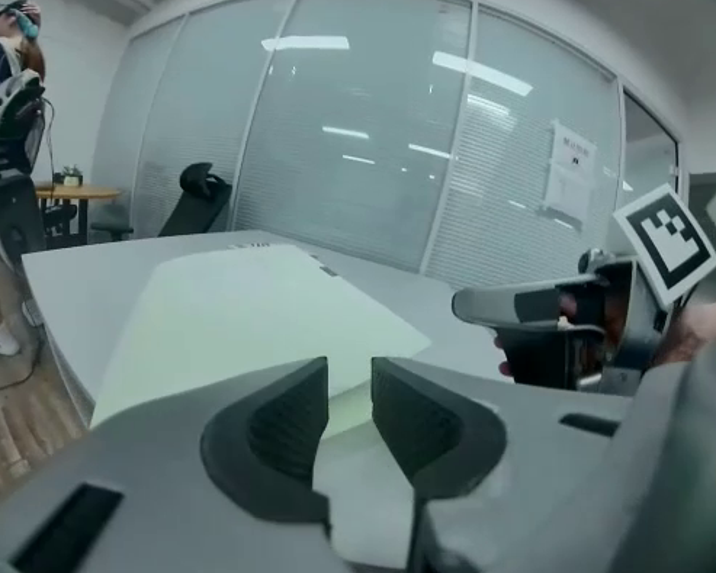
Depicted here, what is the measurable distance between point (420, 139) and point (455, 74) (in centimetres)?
42.1

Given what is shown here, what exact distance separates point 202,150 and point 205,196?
0.460 meters

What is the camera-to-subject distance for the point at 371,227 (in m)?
1.021

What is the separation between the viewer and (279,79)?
82.7cm

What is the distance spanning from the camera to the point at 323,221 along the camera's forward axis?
1.042m

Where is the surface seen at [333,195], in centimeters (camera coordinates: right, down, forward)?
(-11.9, -44.4, 99.7)

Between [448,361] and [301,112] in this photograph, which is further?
[301,112]

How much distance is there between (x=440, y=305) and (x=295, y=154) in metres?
0.969

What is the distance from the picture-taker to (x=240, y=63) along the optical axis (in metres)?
0.797

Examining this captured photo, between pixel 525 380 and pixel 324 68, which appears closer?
pixel 525 380

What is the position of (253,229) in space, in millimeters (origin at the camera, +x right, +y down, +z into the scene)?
(-578, -303, 1103)

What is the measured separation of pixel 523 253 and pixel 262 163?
1441 mm

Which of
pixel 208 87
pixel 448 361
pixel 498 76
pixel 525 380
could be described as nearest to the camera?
pixel 525 380

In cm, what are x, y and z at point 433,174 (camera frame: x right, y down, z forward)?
(36.0, -51.2, 91.2)

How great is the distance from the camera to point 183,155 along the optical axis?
39.86 inches

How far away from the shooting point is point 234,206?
1.071 meters

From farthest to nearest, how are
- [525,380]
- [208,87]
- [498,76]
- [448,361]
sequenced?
[208,87] → [498,76] → [448,361] → [525,380]

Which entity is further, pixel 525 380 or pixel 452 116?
pixel 452 116

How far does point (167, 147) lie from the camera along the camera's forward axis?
1003 mm

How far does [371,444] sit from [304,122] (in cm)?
123.9

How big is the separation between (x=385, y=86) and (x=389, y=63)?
146 millimetres

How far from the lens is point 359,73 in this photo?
787 mm

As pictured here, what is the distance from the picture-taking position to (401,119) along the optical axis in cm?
84.8
